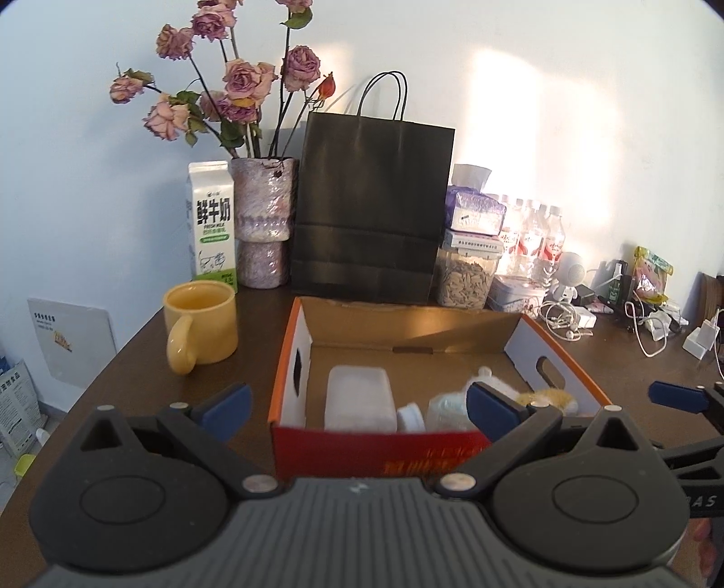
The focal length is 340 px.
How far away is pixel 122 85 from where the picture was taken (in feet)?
1.212

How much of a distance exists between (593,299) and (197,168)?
919 mm

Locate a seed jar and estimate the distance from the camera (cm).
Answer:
[469, 281], 60.7 cm

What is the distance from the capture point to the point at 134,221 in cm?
65.8

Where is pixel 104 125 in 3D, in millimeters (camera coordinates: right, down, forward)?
(-615, -427, 555)

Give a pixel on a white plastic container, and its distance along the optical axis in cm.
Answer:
(359, 398), 30.6 cm

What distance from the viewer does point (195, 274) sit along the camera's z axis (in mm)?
528

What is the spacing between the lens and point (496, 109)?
1.910 feet

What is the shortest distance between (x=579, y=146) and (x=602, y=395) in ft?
2.042

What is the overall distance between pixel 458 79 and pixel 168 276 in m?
0.780

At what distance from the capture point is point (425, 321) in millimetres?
454

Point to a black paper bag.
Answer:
[371, 208]

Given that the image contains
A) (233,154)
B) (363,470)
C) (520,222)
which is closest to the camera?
(363,470)

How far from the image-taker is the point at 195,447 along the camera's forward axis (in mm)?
68

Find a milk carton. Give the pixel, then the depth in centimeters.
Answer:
[211, 226], 50.7 centimeters

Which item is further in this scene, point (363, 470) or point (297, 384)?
point (297, 384)

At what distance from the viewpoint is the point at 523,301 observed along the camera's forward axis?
60.8 cm

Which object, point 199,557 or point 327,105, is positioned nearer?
point 199,557

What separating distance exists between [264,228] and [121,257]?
0.454 m

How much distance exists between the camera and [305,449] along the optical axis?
23.3cm

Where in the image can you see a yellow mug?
[202,326]

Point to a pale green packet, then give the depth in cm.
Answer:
[446,410], 28.1 cm

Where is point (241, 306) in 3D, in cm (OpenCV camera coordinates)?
(-19.8, 0.7, 54.3)
